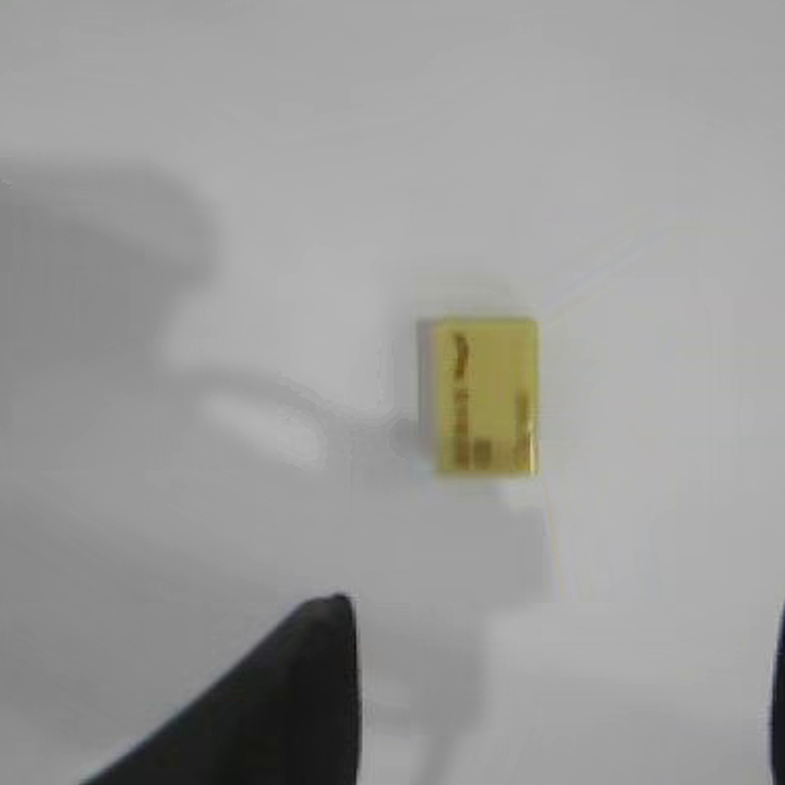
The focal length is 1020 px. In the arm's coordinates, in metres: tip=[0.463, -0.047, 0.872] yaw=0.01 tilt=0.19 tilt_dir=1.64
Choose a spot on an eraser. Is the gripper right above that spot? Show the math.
Eraser: at (483, 394)
Going straight down, the gripper lands at: (563, 482)
Error right in the image: about -0.016 m
Error up in the image: about 0.021 m
Image right, in the arm's axes = (cos(yaw), sin(yaw)) = (cos(0.01), sin(0.01)) = (1.000, 0.010)
Image up, in the arm's axes = (-sin(yaw), cos(yaw)) = (-0.010, 1.000)
Move = error right * image right + error up * image up = -0.016 * (1.000, 0.010) + 0.021 * (-0.010, 1.000) = (-0.016, 0.021) m
Target = tip + move = (0.463, -0.047) + (-0.016, 0.021) = (0.447, -0.026) m
Distance to move = sqrt((-0.016)^2 + 0.021^2) = 0.026 m
Lined up (within 0.02 m)? 0.026 >= 0.02, so no
